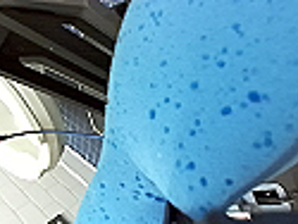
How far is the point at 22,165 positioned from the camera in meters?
0.74

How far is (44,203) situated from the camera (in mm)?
1041

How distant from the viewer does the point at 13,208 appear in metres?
0.98

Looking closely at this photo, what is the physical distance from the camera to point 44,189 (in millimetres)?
1100

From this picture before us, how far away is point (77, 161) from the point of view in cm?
129.9

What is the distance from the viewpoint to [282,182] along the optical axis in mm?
346

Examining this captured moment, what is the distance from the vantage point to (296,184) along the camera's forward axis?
0.33 meters

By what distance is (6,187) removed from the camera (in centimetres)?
105.1

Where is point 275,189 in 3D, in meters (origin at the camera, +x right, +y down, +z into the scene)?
(0.215, 0.132, 0.351)

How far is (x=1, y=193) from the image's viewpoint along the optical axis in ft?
3.34
